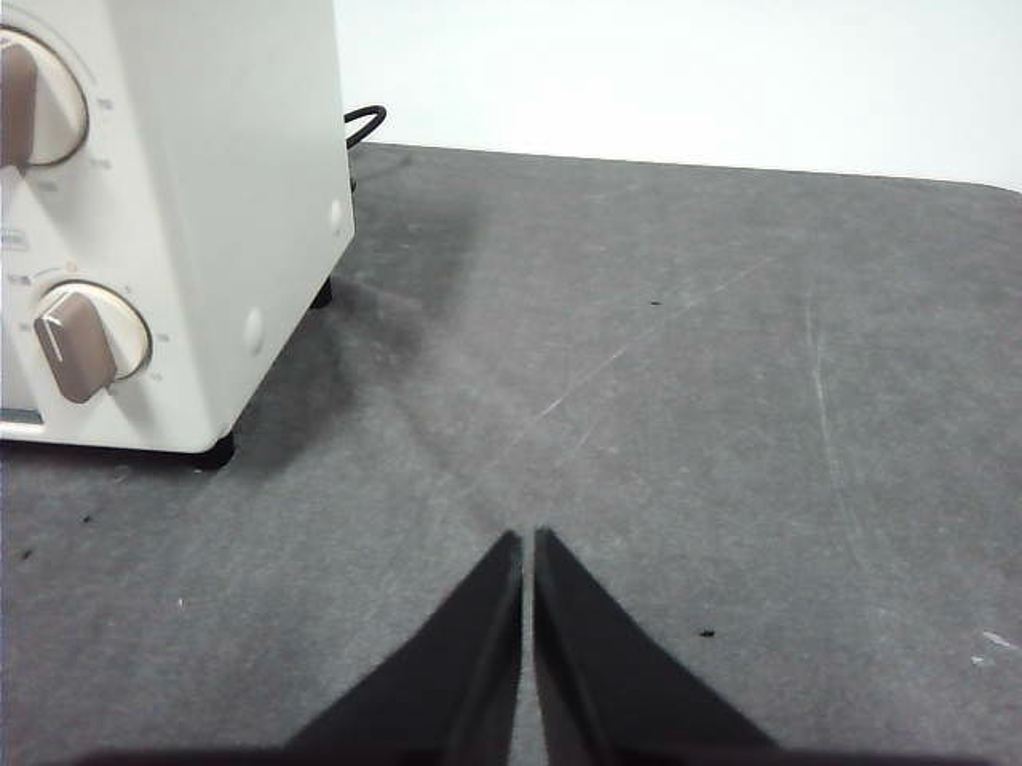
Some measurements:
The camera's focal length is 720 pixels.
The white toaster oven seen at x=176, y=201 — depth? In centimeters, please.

22.3

